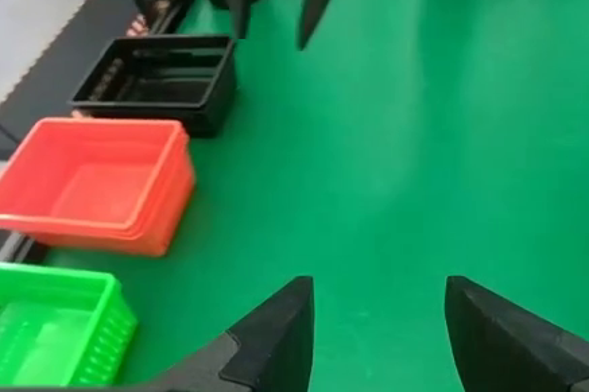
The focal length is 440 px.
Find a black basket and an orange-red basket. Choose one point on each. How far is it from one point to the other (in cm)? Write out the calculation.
Black basket: at (162, 77), depth ≈ 52.5 cm
Orange-red basket: at (89, 190), depth ≈ 44.7 cm
Difference in the image plane ≈ 14.9 cm
Depth difference = 52.5 − 44.7 = 7.8 cm
Total distance = √(difference in the image plane² + depth difference²) = √(14.9² + 7.8²) = 16.8 cm
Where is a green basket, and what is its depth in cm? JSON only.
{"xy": [15, 323], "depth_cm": 36.6}
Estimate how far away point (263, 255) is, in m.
0.384
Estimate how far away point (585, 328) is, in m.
0.311
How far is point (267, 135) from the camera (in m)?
0.465
